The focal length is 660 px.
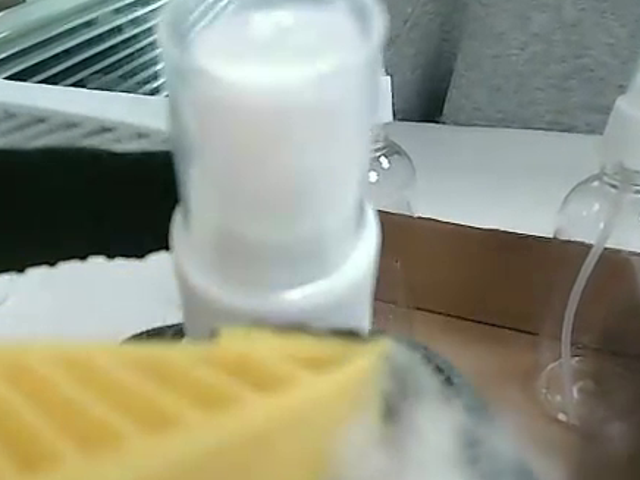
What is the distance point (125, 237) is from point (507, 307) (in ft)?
0.872

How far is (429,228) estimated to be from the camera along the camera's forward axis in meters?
0.319

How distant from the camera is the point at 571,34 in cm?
44.4

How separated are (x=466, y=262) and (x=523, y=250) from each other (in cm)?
2.7

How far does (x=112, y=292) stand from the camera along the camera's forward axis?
0.390 meters

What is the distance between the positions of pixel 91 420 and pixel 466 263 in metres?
0.275

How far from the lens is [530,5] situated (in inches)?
17.49

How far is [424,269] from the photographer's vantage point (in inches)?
13.03

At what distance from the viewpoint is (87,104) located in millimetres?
574

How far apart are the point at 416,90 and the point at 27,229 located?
0.467m

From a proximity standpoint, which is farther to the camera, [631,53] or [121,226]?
[631,53]

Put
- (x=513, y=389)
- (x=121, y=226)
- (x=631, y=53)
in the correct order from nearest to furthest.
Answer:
1. (x=121, y=226)
2. (x=513, y=389)
3. (x=631, y=53)

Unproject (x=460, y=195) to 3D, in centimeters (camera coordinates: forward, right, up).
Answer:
(43.9, 9.2, 2.9)

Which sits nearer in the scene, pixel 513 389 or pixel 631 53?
pixel 513 389

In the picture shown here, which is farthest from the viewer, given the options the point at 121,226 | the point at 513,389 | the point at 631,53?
the point at 631,53

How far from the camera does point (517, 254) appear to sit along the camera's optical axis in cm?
30.9

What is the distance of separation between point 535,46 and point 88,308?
338mm

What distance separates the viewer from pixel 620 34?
0.431 meters

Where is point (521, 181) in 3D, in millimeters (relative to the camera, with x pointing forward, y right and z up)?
(443, 132, 39)

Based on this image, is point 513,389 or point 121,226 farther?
point 513,389

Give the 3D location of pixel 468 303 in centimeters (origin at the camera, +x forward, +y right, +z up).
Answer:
(33.2, 7.3, -3.1)

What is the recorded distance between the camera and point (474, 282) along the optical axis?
32.4 cm
